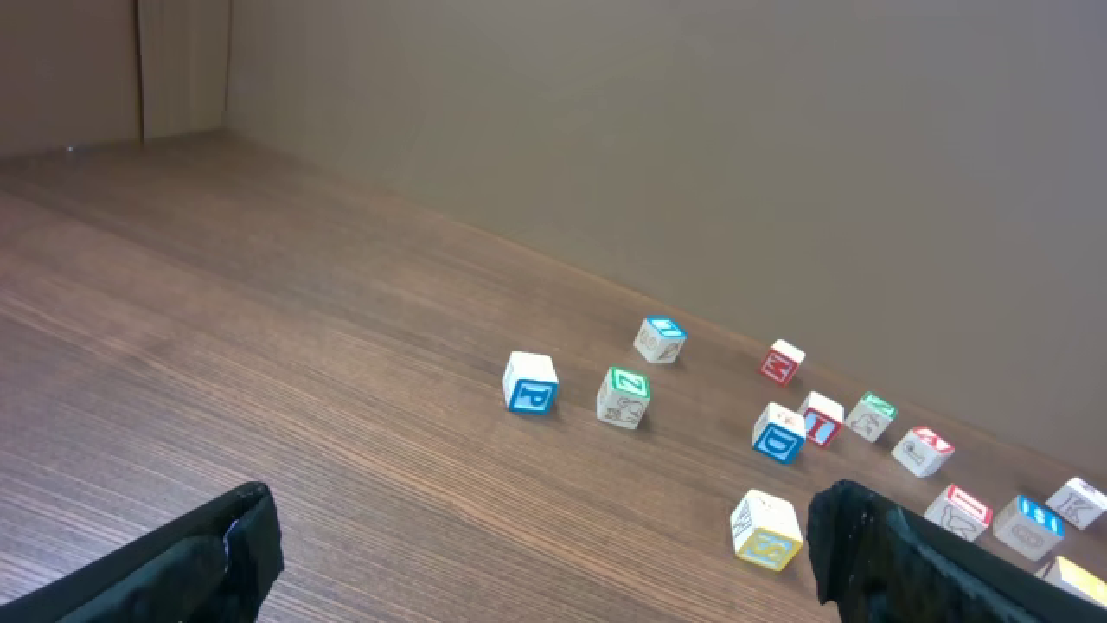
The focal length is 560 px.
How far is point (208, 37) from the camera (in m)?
0.605
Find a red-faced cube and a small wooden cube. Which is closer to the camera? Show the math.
Red-faced cube: at (820, 412), depth ≈ 47.0 cm
Small wooden cube: at (767, 535), depth ≈ 33.1 cm
Depths: 33.1 < 47.0
Closer: small wooden cube
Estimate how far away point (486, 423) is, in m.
0.371
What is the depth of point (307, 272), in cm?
45.8
